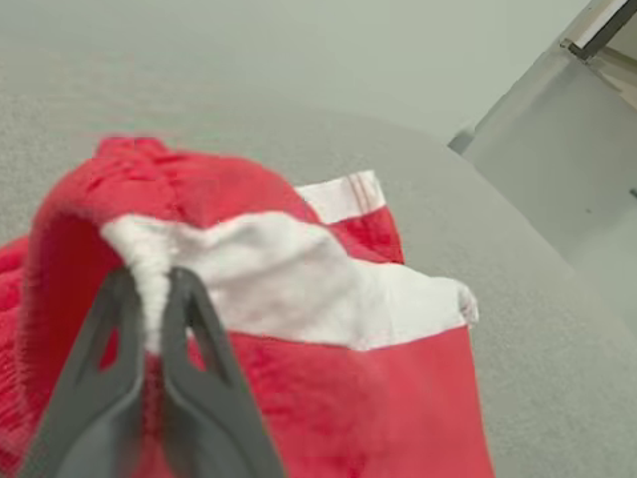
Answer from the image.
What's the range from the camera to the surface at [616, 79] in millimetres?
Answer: Roughly 4399mm.
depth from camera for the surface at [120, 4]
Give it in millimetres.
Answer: It's 715mm away.
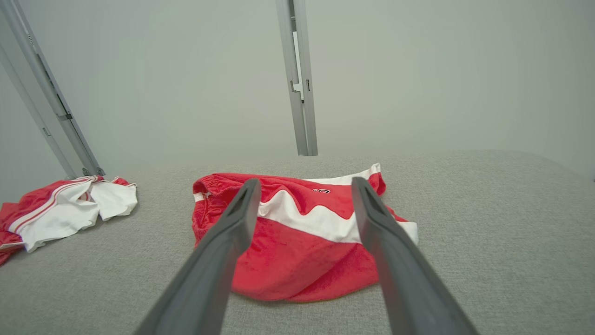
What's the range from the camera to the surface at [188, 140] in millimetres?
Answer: Roughly 914mm.
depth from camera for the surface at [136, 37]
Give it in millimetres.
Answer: It's 769mm away.
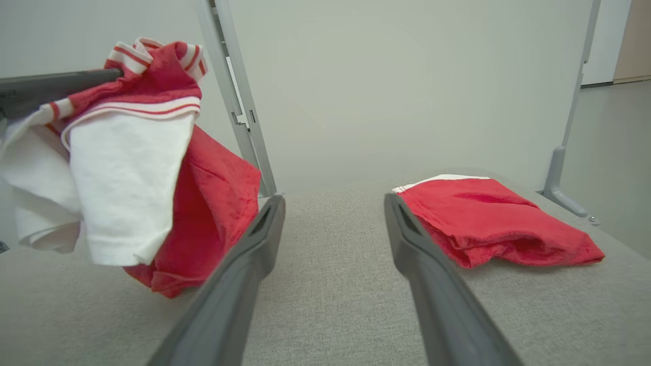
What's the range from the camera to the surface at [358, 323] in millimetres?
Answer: Roughly 230mm.
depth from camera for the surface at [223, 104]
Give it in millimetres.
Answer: It's 701mm away.
